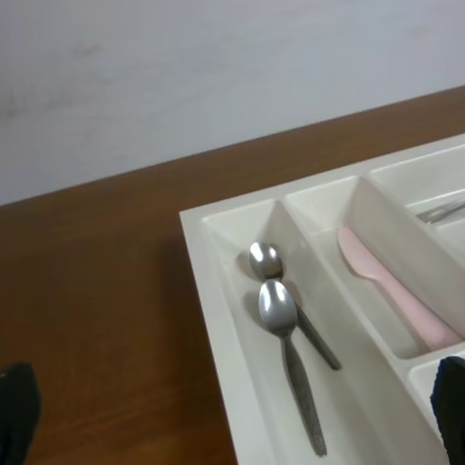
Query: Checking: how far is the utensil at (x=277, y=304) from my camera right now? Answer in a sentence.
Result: The camera is separated from the utensil at (x=277, y=304) by 31.8 cm.
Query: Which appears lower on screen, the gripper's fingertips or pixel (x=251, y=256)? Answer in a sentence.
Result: The gripper's fingertips are lower in the picture.
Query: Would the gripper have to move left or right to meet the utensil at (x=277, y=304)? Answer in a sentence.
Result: Horizontally, the utensil at (x=277, y=304) is offset from the gripper to the right.
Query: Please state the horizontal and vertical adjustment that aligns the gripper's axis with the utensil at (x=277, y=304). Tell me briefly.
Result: You'd move 2.9 cm to the right and 11.6 cm down.
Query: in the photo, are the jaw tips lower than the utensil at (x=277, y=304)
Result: Yes.
